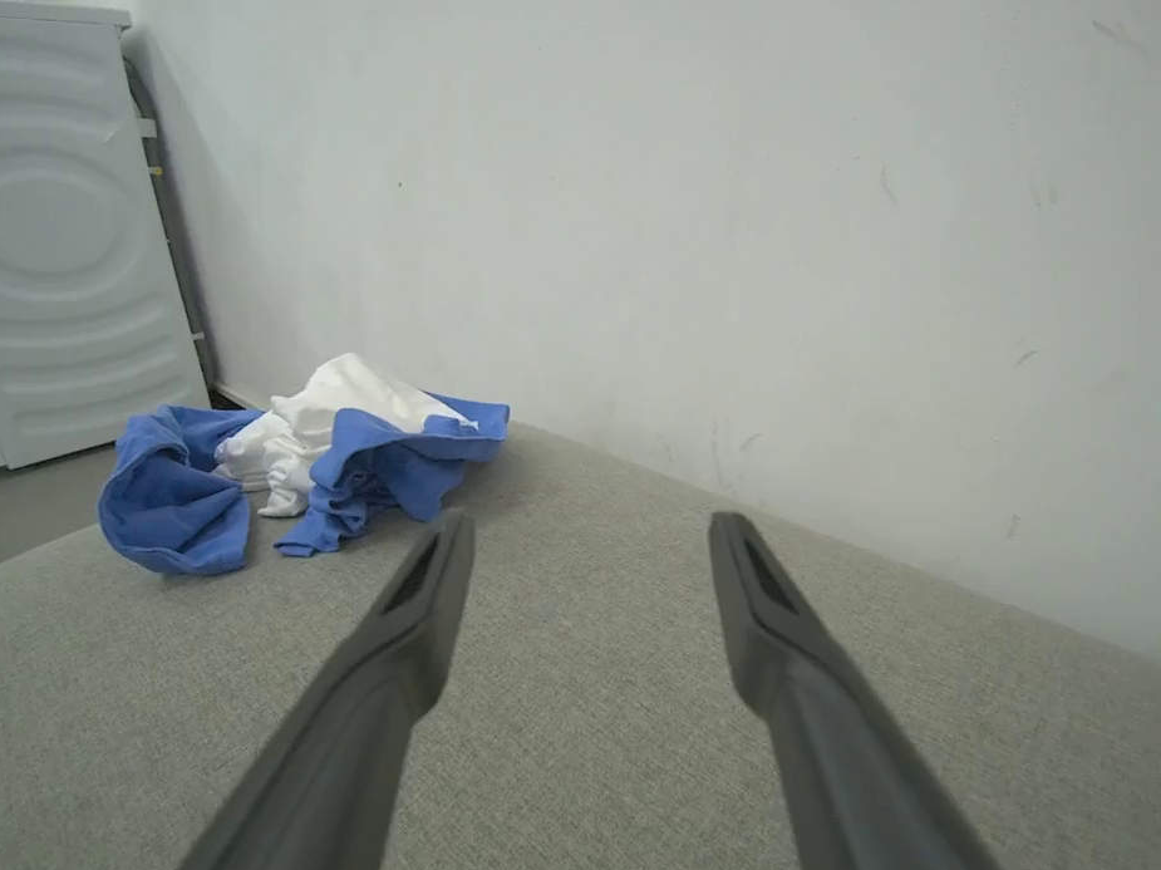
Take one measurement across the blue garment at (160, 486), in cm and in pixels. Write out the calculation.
Real size: about 8.6 cm
Endpoints: (106, 481), (244, 495)
Size in pixels = sqrt((244 - 106)^2 + (495 - 481)^2) = 139 px
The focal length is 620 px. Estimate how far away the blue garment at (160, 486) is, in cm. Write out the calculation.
Depth = focal length * real size / size in pixels = 620 * 8.6 / 139 = 38.4 cm
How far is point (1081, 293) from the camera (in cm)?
38.7
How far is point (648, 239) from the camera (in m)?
0.593
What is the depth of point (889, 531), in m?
0.533
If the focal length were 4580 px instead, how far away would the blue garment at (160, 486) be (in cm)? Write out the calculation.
Depth = focal length * real size / size in pixels = 4580 * 8.6 / 139 = 283.4 cm
